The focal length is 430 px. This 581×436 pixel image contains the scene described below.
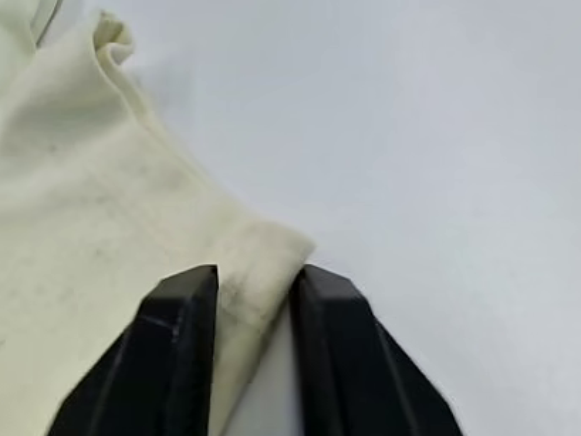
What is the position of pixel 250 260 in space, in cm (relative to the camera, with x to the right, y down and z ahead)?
(-0.9, 1.0, 9.5)

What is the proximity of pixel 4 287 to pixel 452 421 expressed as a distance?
0.107 metres

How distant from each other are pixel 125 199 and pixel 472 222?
88mm

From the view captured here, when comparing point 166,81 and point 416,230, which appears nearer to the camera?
point 416,230

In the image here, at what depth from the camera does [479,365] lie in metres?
0.087

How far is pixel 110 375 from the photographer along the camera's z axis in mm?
61

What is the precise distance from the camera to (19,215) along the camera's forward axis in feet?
0.384

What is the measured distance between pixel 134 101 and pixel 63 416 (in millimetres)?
101

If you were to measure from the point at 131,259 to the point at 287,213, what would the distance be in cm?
4.1

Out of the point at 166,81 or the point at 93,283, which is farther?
the point at 166,81

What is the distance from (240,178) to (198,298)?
0.050 metres

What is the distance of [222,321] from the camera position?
3.49 inches

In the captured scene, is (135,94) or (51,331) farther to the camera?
(135,94)

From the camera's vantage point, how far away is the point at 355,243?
10.2 centimetres

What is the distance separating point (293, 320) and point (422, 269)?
0.031 meters

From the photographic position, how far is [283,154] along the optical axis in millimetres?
119

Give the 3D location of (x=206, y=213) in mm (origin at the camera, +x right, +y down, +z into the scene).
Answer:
(-22, -1, 110)

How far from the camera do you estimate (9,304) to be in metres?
0.103

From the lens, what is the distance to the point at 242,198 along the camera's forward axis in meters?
0.112

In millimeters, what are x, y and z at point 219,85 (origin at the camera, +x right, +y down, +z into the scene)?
(-22, -41, 135)

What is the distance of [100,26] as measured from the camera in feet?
0.439
